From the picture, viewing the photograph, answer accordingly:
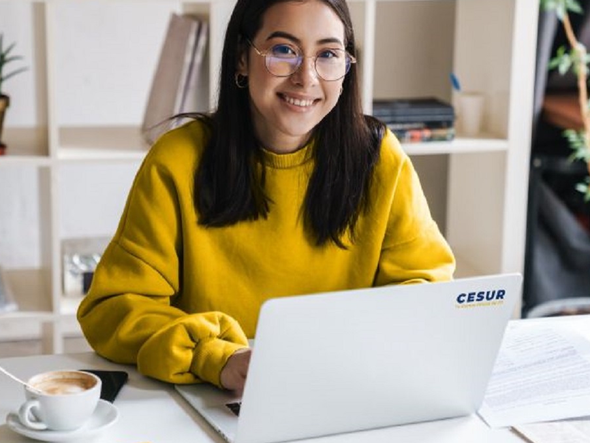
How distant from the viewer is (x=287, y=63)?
5.55 feet

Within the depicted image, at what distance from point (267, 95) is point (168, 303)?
35 cm

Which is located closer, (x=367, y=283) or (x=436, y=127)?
(x=367, y=283)

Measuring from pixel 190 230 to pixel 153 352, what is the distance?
0.28m

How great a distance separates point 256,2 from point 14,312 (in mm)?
1342

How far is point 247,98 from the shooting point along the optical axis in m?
1.81

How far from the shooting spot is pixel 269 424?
4.26ft

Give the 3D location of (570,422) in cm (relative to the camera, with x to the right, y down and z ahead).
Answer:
(34, 25, 141)

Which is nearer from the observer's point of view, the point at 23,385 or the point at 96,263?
the point at 23,385

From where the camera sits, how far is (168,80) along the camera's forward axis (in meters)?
2.80

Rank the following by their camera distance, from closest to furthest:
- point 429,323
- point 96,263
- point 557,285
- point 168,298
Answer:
point 429,323
point 168,298
point 96,263
point 557,285

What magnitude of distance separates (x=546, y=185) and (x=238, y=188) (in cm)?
187

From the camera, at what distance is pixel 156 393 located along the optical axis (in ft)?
4.83

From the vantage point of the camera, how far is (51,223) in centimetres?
274

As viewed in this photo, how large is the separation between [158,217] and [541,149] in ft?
6.50

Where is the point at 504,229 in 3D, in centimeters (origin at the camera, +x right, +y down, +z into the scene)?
(56, 2, 303)

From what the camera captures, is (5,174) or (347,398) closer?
(347,398)

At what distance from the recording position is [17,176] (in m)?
3.33

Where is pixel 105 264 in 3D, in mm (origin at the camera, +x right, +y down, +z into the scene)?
(-279, 64, 1662)

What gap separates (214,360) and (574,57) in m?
1.96

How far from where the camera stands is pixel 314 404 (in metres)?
1.31

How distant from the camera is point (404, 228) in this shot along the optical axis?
181 centimetres

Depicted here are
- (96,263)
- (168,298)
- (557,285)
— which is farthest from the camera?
(557,285)
